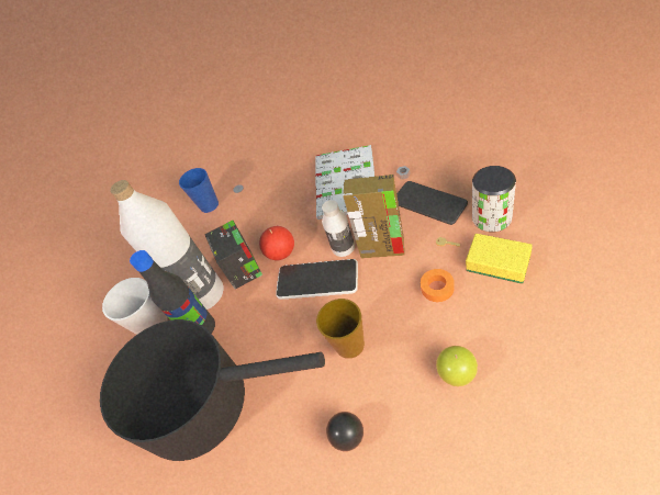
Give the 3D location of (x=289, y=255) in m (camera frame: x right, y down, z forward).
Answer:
(-0.082, 0.015, 0.995)

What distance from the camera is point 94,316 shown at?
3.374ft

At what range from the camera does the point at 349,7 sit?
1.588 m

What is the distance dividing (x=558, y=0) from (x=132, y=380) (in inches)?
56.00

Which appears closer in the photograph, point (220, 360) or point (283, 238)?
point (220, 360)

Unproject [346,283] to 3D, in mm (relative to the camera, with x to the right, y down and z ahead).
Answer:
(31, 68, 930)

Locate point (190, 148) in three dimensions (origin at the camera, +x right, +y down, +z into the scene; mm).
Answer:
(-371, -263, 1312)

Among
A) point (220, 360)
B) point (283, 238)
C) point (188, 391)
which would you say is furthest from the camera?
point (283, 238)

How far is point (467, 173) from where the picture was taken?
1042 mm

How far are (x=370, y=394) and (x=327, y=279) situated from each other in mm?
241

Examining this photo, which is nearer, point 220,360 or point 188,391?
point 220,360

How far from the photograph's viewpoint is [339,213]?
0.909m

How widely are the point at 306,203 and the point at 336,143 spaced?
0.198 m

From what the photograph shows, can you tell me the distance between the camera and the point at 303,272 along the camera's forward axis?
3.176 feet

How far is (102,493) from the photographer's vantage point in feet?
2.616

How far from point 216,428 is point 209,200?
528 millimetres

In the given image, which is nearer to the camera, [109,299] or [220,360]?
[220,360]

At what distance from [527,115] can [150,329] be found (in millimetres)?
908

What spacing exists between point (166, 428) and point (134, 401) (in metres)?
0.076

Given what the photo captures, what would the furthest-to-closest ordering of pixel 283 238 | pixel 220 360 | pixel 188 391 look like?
1. pixel 283 238
2. pixel 188 391
3. pixel 220 360

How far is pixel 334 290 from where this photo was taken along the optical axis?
927mm

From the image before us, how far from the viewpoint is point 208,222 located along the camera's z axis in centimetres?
112.6

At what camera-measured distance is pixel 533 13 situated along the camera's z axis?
1.344 metres
